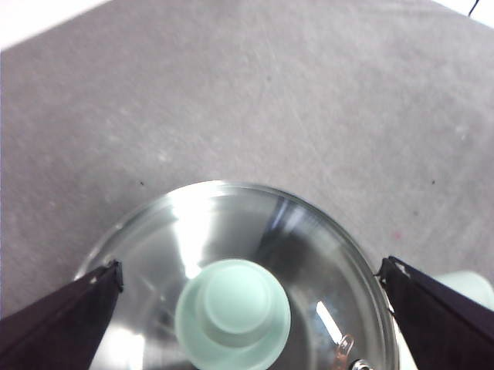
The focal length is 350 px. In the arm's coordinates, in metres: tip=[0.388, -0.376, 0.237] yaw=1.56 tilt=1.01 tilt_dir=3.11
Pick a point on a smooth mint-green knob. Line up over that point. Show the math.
Smooth mint-green knob: pixel (232, 317)
Going straight down, the gripper lands at: (254, 287)
Error right in the picture ≈ -0.008 m
Error up in the picture ≈ -0.010 m
Picture right, in the arm's axes = (cos(yaw), sin(yaw)) = (cos(1.56), sin(1.56)) = (0.011, 1.000)
Picture up, in the arm's axes = (-sin(yaw), cos(yaw)) = (-1.000, 0.011)
Move = error right × picture right + error up × picture up = -0.008 × (0.011, 1.000) + (-0.010) × (-1.000, 0.011) = (0.010, -0.008) m
New position = tip + move = (0.388, -0.376) + (0.010, -0.008) = (0.398, -0.384) m
Length of the move = √(0.010² + (-0.008)²) = 0.013 m
Lined up before the move (within 0.02 m)? 0.013 < 0.02, so yes
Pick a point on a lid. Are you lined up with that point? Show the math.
Lid: pixel (203, 223)
Going straight down, the gripper lands at: (254, 287)
Error right in the picture ≈ -0.027 m
Error up in the picture ≈ 0.049 m
Picture right, in the arm's axes = (cos(yaw), sin(yaw)) = (cos(1.56), sin(1.56)) = (0.011, 1.000)
Picture up, in the arm's axes = (-sin(yaw), cos(yaw)) = (-1.000, 0.011)
Move = error right × picture right + error up × picture up = -0.027 × (0.011, 1.000) + 0.049 × (-1.000, 0.011) = (-0.049, -0.026) m
New position = tip + move = (0.388, -0.376) + (-0.049, -0.026) = (0.339, -0.402) m
Length of the move = √((-0.049)² + (-0.026)²) = 0.055 m
Lined up (within 0.02 m)? 0.055 ≥ 0.02, so no
